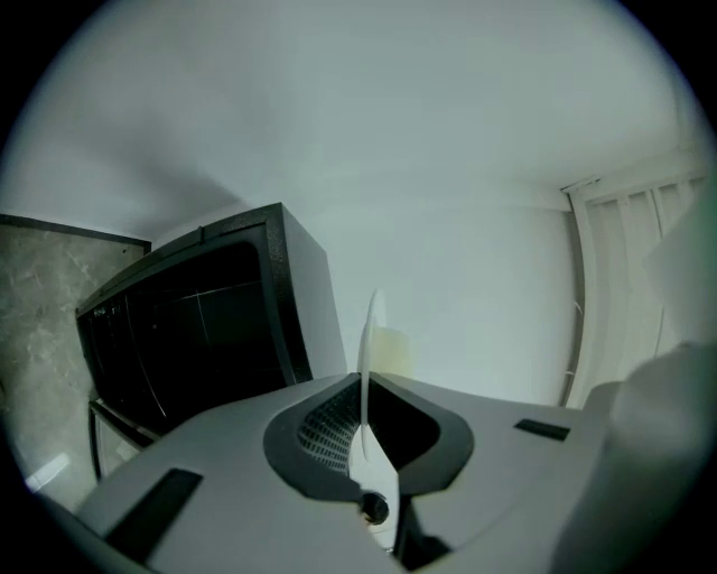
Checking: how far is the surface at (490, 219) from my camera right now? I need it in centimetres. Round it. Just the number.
68
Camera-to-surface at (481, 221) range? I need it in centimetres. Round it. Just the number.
68
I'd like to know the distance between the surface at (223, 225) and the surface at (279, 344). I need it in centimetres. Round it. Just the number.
14
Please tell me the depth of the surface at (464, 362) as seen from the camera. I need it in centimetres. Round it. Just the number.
71
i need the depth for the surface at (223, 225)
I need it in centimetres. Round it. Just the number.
15
